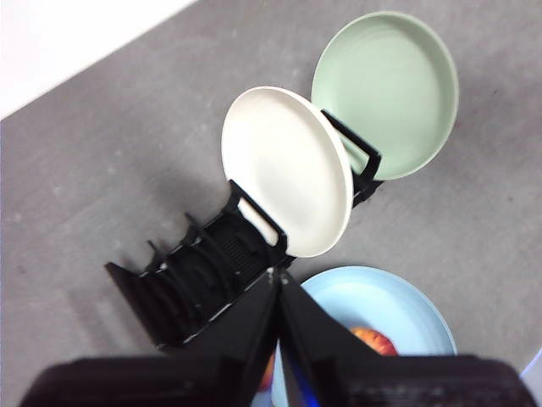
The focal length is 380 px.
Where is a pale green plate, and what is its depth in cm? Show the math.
Location: (386, 75)
Edges: (342, 30), (441, 147)
Size in the image = √((441 - 342)² + (147 - 30)²) = 153 px
Physical size ≈ 19.1 cm
Depth = focal length × physical size / size in the image = 380 × 19.1 / 153 = 47.4 cm
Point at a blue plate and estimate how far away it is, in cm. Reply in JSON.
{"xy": [369, 297], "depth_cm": 45.7}
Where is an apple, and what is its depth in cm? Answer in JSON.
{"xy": [373, 335], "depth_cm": 38.7}
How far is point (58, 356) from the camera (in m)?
0.466
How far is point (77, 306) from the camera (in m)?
0.494
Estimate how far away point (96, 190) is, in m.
0.577
